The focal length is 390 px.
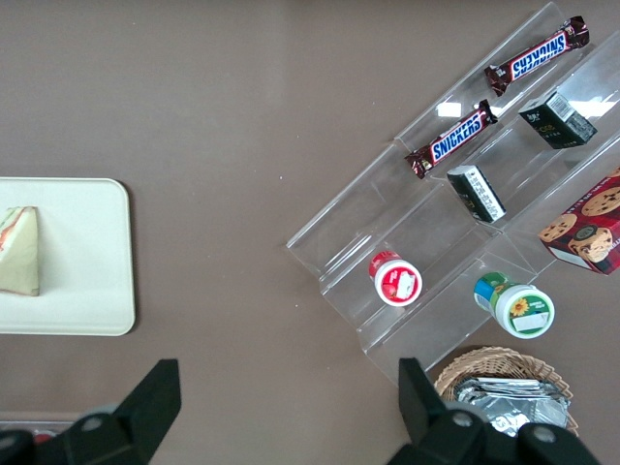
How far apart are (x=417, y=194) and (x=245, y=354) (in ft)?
1.254

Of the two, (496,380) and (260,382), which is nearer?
(496,380)

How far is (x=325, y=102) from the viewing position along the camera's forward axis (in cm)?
57.8

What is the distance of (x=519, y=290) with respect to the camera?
1.236 feet

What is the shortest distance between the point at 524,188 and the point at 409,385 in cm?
54.9

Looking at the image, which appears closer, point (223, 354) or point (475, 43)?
point (475, 43)

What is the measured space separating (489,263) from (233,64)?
0.459m

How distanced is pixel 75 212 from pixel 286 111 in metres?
0.371

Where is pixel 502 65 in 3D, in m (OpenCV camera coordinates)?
(0.247, -0.218, 0.514)

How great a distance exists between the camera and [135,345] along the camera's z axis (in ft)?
2.119

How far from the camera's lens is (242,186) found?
0.600 metres

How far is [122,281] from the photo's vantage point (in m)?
0.625

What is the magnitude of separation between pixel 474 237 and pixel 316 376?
341 mm

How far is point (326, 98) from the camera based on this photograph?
57.8 centimetres

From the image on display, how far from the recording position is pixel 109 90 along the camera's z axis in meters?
0.587

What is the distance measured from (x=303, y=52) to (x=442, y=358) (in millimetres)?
505

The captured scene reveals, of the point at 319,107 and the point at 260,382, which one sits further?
the point at 260,382

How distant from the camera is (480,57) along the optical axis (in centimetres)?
56.8

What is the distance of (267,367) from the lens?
644 mm

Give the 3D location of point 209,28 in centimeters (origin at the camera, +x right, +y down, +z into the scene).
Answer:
(-15.6, -29.6, 56.8)

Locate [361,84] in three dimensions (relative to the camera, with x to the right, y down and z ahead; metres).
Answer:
(0.068, -0.217, 0.575)
